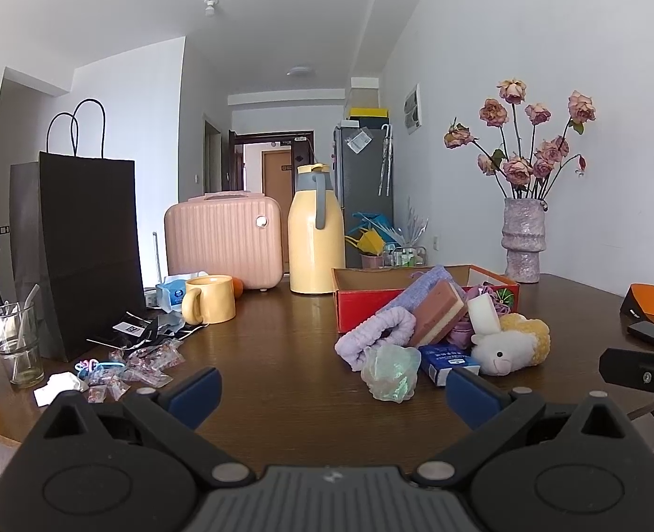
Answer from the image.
Is the spot at pixel (458, 499) at less than 3 centimetres from the camera?
no
What distance separates the spot at pixel (130, 331) from the camera? Use centimeters. No need to be exact.
52 centimetres
the camera and the spot at pixel (447, 469) more than 4 centimetres apart?
yes
The spot at pixel (197, 16) is how far from the camera? Use centimeters. No need to be exact.
231 centimetres
Quick sanity check: the spot at pixel (213, 55) more than 500 centimetres out from the camera?
no
What's the distance from my viewpoint to the spot at pixel (255, 111)? Use centimeters. No need to be exact.
475 centimetres
What depth does the camera see the spot at pixel (514, 317) at? Use centimeters. No need to be exact.
43 centimetres
